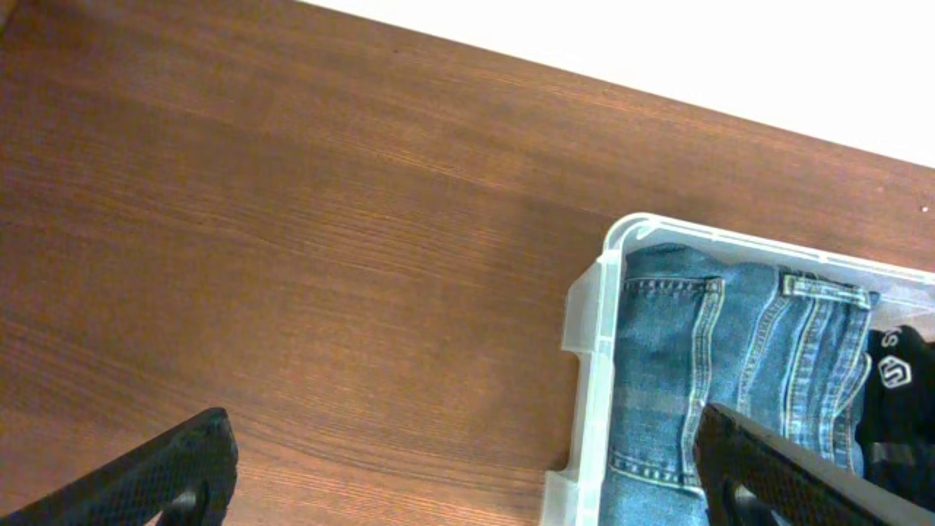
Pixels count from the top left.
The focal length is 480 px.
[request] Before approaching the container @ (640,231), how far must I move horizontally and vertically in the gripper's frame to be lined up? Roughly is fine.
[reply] Right 118 millimetres; down 51 millimetres
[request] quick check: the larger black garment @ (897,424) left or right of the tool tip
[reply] Right
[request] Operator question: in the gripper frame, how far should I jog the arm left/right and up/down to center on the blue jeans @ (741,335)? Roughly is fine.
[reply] Right 189 millimetres; down 115 millimetres
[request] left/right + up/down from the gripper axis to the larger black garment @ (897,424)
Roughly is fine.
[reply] Right 311 millimetres; down 182 millimetres
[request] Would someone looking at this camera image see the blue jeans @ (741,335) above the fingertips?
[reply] Yes
